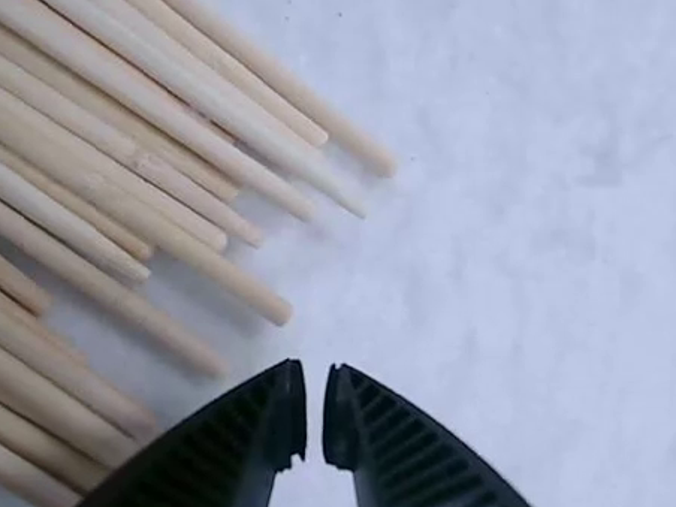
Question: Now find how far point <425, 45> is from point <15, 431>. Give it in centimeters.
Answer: About 12.7 cm.

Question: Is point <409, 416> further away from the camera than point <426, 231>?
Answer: No.

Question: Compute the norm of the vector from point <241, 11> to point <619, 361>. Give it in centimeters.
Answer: About 12.8 cm.

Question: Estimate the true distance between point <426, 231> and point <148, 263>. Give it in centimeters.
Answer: About 6.6 cm.

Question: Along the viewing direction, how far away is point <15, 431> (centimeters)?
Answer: About 12.8 cm.

